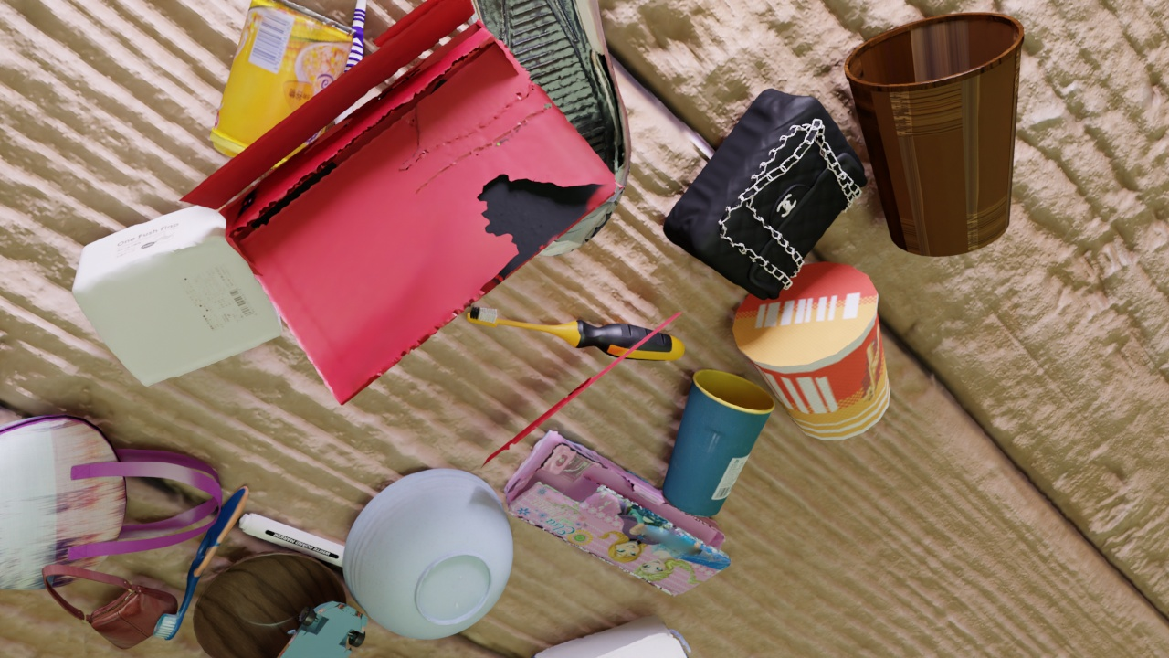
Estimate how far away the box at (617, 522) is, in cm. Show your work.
Opposite edges: (519, 466), (721, 570)
Real size ≈ 21.2 cm
Size in pixels = √((721 - 519)² + (570 - 466)²) = 227 px
Focal length ≈ 840 px
Distance from the camera = focal length × real size / size in pixels = 840 × 21.2 / 227 = 78.4 cm
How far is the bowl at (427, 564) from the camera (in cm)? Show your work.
Opposite edges: (343, 553), (514, 553)
Real size ≈ 14.5 cm
Size in pixels = 514 - 343 = 171 px
Distance from the camera = focal length × real size / size in pixels = 840 × 14.5 / 171 = 71.2 cm
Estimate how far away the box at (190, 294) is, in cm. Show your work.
Opposite edges: (92, 326), (247, 263)
Real size ≈ 11.9 cm
Size in pixels = √((247 - 92)² + (326 - 263)²) = 167 px
Distance from the camera = focal length × real size / size in pixels = 840 × 11.9 / 167 = 59.9 cm
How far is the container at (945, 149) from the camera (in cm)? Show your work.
Opposite edges: (935, 16), (933, 257)
Real size ≈ 20.4 cm
Size in pixels = √((935 - 933)² + (257 - 16)²) = 241 px
Distance from the camera = focal length × real size / size in pixels = 840 × 20.4 / 241 = 71.1 cm
